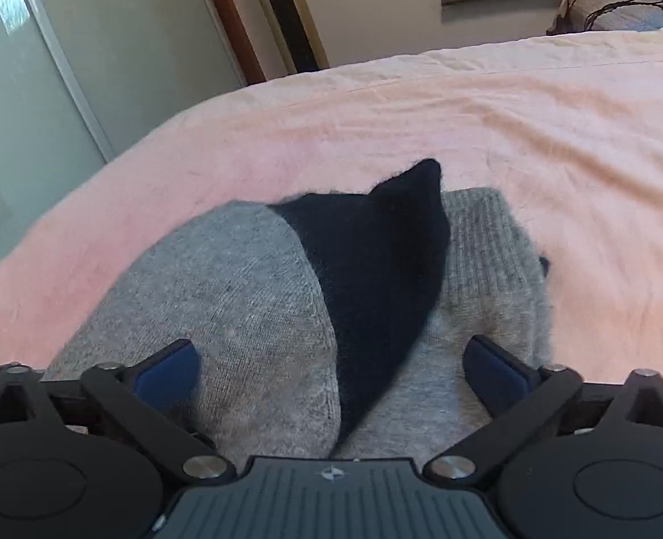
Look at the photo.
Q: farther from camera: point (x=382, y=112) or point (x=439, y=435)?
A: Point (x=382, y=112)
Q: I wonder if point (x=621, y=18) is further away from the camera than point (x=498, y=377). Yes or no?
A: Yes
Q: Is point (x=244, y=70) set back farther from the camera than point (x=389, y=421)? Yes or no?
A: Yes
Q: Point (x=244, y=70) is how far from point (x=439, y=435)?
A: 1614 mm
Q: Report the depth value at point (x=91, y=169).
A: 882 mm
